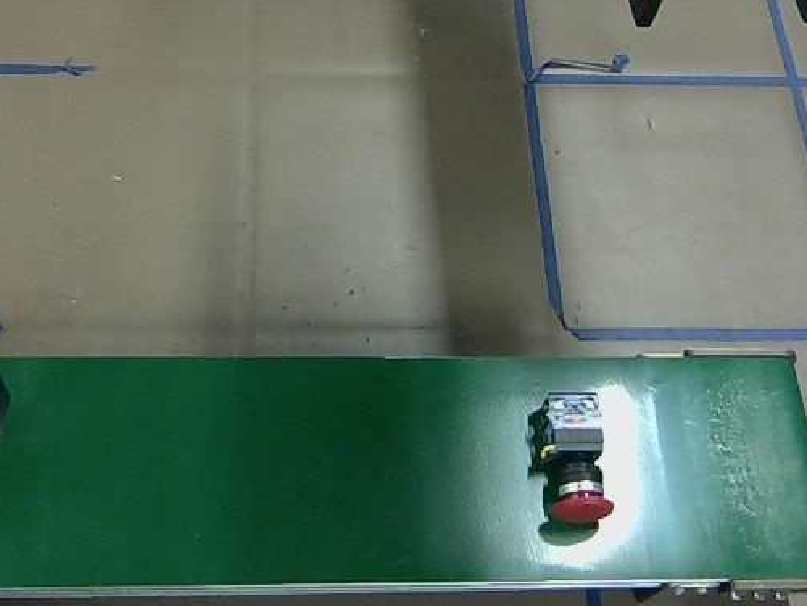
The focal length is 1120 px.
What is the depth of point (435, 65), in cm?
98.8
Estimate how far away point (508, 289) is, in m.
0.88
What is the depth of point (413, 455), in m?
0.75
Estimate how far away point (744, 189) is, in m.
0.94
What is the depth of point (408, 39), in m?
1.00
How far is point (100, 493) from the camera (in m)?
0.72
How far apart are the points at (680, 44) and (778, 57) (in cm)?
8.7
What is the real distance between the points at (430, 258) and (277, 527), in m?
0.26
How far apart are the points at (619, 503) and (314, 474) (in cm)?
19.9
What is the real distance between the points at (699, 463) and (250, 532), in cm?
30.2
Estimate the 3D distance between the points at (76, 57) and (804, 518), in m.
0.67
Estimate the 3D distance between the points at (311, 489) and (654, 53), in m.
0.51
